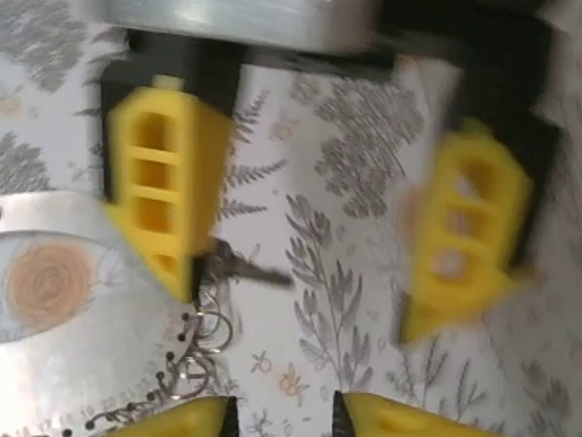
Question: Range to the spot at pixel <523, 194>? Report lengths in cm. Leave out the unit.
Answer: 14.5

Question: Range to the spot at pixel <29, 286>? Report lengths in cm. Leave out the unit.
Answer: 29.0

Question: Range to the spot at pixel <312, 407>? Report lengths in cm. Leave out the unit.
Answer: 29.1

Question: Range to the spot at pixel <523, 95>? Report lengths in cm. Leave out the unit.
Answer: 13.8

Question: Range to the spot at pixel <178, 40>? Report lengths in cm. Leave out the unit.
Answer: 14.8

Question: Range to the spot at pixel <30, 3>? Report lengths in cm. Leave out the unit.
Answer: 33.0

